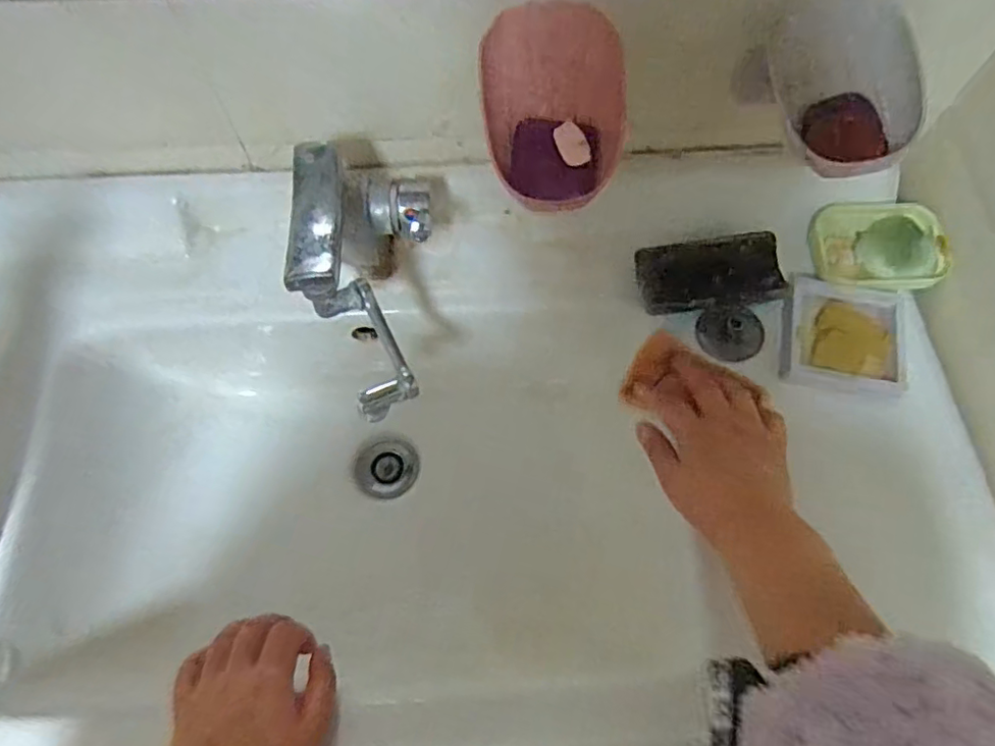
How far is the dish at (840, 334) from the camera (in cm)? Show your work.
Edges: (780, 336), (904, 336)
True size ≈ 10.0 cm
Apparent size = 904 - 780 = 124 px
Focal length ≈ 620 px
Depth = focal length · true size / apparent size = 620 · 10.0 / 124 = 50.0 cm
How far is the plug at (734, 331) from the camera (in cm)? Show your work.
Edges: (694, 334), (764, 334)
True size ≈ 5.9 cm
Apparent size = 764 - 694 = 70 px
Depth = focal length · true size / apparent size = 620 · 5.9 / 70 = 52.3 cm
